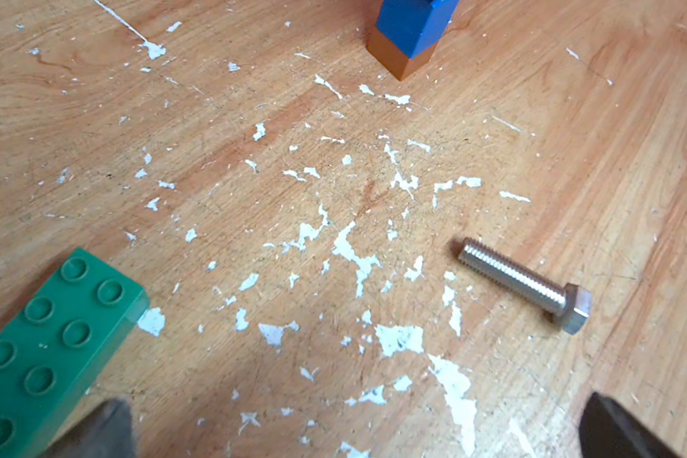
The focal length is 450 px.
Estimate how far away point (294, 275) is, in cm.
21.1
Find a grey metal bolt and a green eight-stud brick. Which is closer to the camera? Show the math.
Grey metal bolt: pixel (565, 301), depth ≈ 21.9 cm
Green eight-stud brick: pixel (2, 413), depth ≈ 14.8 cm
Compare the depths: 14.8 < 21.9
Answer: green eight-stud brick
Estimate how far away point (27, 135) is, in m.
0.213
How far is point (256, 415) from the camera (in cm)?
18.0
